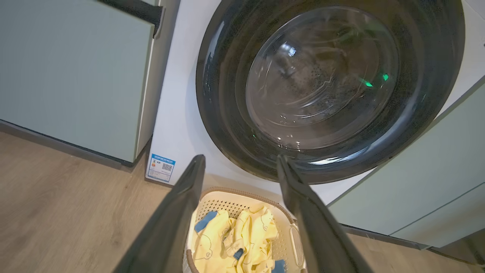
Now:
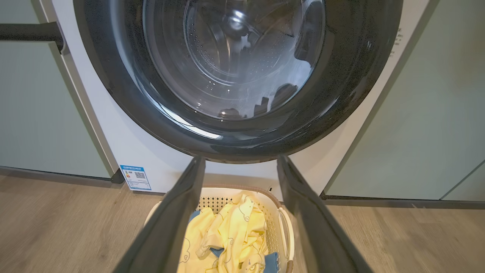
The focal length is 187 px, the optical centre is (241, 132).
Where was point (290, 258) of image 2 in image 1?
[303, 267]
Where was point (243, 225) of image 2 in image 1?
[261, 233]
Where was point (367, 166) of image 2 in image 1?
[356, 202]
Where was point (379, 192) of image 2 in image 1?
[353, 222]
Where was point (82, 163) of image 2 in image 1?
[110, 144]
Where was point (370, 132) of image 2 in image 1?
[370, 180]
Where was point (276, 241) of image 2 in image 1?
[282, 250]
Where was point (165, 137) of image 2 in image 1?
[225, 147]
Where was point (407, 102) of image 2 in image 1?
[403, 167]
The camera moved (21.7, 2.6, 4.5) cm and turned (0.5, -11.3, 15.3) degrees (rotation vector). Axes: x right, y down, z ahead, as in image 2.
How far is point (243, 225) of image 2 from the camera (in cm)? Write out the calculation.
Same point in image 1: (261, 233)
Lens distortion: small
Without the rotation = (261, 233) rotated by (-0.5, 11.3, -15.3) degrees = (328, 226)
Parallax in x = 328 − 243 = 85 px
Pixels from centre = 328 − 241 = 87 px
Depth = (focal length × move right − pixels from centre × move ahead) / parallax = (187 × 21.7 − 87 × 4.5) / 85 = (4057.9 − 391.5) / 85 = 3666.4 / 85 = 43.1 cm
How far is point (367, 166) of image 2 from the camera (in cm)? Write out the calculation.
Same point in image 1: (356, 202)
Lens distortion: small
Without the rotation = (356, 202) rotated by (-0.5, 11.3, -15.3) degrees = (433, 172)
Parallax in x = 433 − 367 = 66 px
Pixels from centre = 433 − 241 = 192 px
Depth = (focal length × move right − pixels from centre × move ahead) / parallax = (187 × 21.7 − 192 × 4.5) / 66 = (4057.9 − 864) / 66 = 3193.9 / 66 = 48.4 cm
